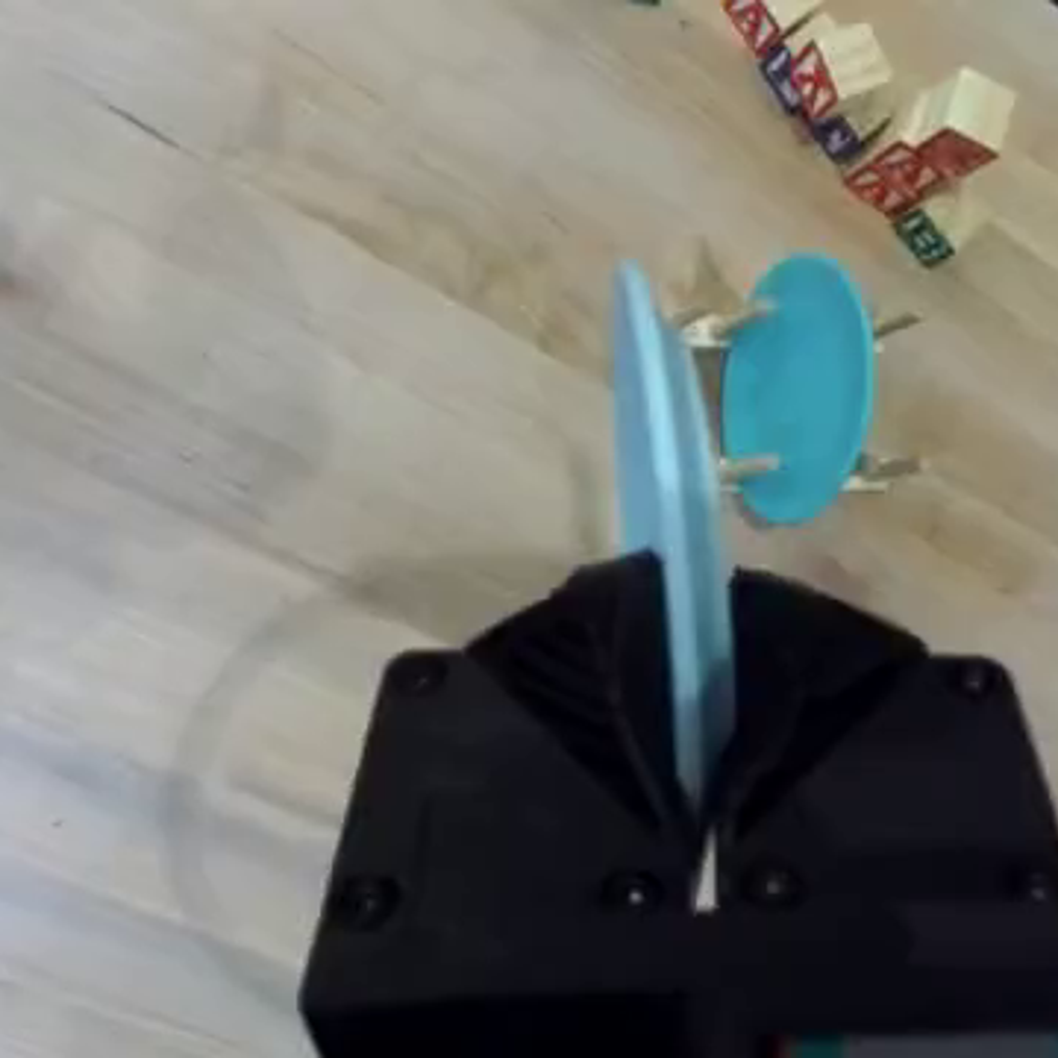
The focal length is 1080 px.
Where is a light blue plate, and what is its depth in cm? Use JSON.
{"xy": [800, 362], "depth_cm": 45.4}
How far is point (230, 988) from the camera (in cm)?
43.7
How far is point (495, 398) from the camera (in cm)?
48.2
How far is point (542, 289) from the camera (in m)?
0.491
